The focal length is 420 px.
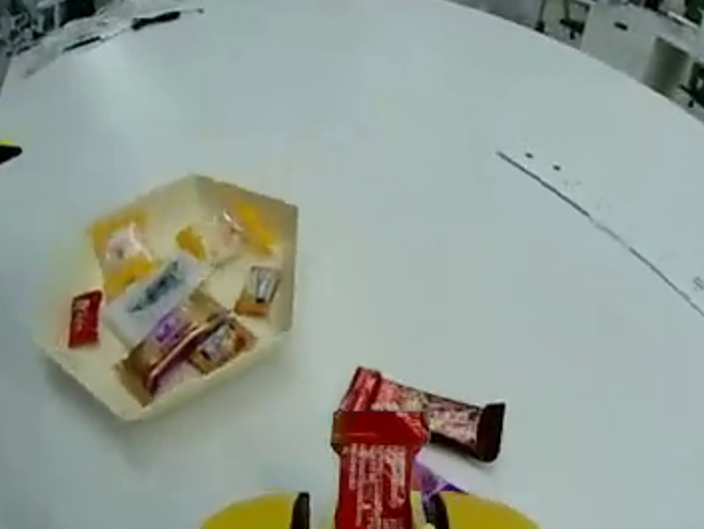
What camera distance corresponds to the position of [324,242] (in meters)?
0.341

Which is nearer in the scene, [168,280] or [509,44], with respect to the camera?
[168,280]

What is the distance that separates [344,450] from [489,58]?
73.4cm

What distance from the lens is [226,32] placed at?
780mm

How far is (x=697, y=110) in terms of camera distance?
84.20 inches

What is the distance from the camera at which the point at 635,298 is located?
0.305m

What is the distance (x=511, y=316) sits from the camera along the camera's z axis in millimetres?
292

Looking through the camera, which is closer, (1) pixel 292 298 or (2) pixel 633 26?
(1) pixel 292 298

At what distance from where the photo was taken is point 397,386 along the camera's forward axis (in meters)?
0.243

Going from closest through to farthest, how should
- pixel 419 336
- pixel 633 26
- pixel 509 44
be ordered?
pixel 419 336
pixel 509 44
pixel 633 26

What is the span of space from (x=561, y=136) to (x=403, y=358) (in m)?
0.395

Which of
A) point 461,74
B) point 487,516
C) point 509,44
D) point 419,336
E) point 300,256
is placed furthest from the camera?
point 509,44

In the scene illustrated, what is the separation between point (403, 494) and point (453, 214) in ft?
0.922

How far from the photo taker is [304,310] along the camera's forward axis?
0.296 meters

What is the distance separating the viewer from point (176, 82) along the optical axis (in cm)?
59.4

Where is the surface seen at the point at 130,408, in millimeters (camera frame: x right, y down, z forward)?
(-138, 85, 224)

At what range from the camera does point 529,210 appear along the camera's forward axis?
376mm

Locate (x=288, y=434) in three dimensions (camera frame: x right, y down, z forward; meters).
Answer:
(-0.039, 0.100, 0.234)

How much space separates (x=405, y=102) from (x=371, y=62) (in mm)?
158

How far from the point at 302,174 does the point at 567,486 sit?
0.347 meters

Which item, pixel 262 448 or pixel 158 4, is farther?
pixel 158 4

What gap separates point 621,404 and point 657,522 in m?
0.090

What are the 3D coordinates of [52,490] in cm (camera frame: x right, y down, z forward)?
(-20.1, 14.0, 19.6)
